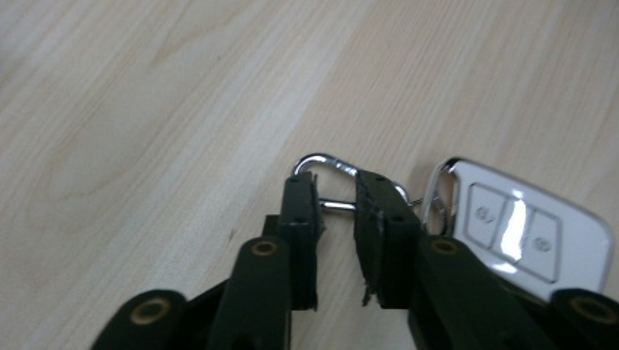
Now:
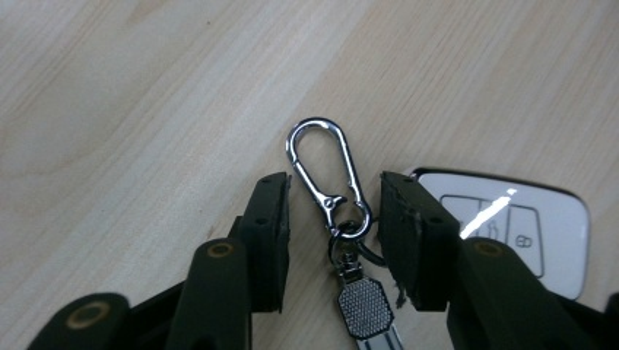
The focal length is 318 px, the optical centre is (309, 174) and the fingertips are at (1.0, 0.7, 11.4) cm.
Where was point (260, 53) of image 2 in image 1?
[264, 78]
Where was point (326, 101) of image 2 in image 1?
[324, 112]
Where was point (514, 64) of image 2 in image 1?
[487, 66]
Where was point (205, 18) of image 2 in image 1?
[215, 54]
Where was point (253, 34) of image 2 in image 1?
[257, 63]
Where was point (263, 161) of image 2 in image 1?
[274, 168]
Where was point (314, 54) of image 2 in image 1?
[311, 74]
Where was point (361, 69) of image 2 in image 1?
[352, 83]
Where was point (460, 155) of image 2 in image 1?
[450, 147]
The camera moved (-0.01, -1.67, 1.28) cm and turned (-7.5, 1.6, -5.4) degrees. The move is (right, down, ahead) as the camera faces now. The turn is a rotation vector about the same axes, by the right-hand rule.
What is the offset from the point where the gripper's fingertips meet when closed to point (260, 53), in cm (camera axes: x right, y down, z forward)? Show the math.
In image 1: (264, 78)
Lens distortion: small
With the camera's turn undone = (264, 78) rotated by (7.5, -1.6, 5.4) degrees = (264, 25)
Parallax in y = 25 − 53 = -28 px
Pixels from centre = 25 − 174 = -149 px
Depth = (focal length × move down − pixels from centre × move ahead) ÷ parallax = (318 × (-1.67) − (-149) × 1.28) ÷ (-28) = (-531.06 − (-190.72)) ÷ (-28) = -340.34 ÷ (-28) = 12.2 cm
Right of the camera = (x − centre x) × depth ÷ focal length = (260 − 309) × 12.2 ÷ 318 = -1.9 cm
Down from the camera = (y − centre y) × depth ÷ focal length = (53 − 174) × 12.2 ÷ 318 = -4.6 cm
From the fingertips = (right, down, depth) − fingertips = (-1.9, -4.6, 12.2) − (1.0, 0.7, 11.4) = (-2.9, -5.3, 0.8) cm
Between the fingers? no
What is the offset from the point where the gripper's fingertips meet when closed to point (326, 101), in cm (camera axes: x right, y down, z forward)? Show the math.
In image 1: (324, 112)
Lens distortion: small
With the camera's turn undone = (324, 112) rotated by (7.5, -1.6, 5.4) degrees = (323, 69)
Parallax in y = 69 − 101 = -32 px
Pixels from centre = 69 − 174 = -105 px
Depth = (focal length × move down − pixels from centre × move ahead) ÷ parallax = (318 × (-1.67) − (-105) × 1.28) ÷ (-32) = (-531.06 − (-134.4)) ÷ (-32) = -396.66 ÷ (-32) = 12.4 cm
Right of the camera = (x − centre x) × depth ÷ focal length = (326 − 309) × 12.4 ÷ 318 = 0.7 cm
Down from the camera = (y − centre y) × depth ÷ focal length = (101 − 174) × 12.4 ÷ 318 = -2.8 cm
From the fingertips = (right, down, depth) − fingertips = (0.7, -2.8, 12.4) − (1.0, 0.7, 11.4) = (-0.3, -3.5, 1.0) cm
Between the fingers? no
